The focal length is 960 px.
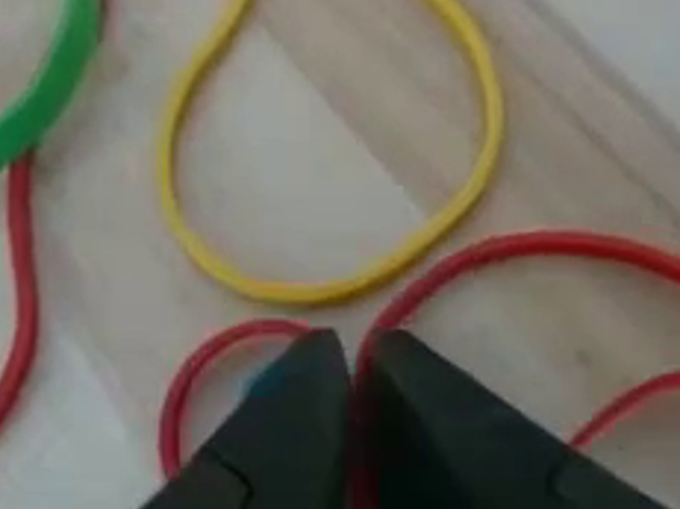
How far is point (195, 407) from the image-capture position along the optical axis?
0.111 metres

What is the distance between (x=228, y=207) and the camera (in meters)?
0.119

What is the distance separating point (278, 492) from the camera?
0.225ft

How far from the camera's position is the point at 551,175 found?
0.122 m

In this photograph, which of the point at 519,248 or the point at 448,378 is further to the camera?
the point at 519,248

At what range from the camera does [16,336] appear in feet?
0.367

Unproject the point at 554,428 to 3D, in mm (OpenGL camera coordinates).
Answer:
(24, -20, -112)

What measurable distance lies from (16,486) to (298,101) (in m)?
0.059

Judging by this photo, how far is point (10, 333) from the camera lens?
0.371 feet

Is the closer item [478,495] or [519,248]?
[478,495]

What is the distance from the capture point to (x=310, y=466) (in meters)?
0.073

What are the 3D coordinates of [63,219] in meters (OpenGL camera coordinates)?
(-0.035, 0.004, -0.118)

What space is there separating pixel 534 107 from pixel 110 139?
55 millimetres

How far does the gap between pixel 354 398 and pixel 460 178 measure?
1.51 inches

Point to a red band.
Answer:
[649, 257]

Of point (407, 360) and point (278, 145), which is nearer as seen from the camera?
point (407, 360)

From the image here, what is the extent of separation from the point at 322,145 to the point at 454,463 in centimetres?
5.8

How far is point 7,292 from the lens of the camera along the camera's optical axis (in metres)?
0.115
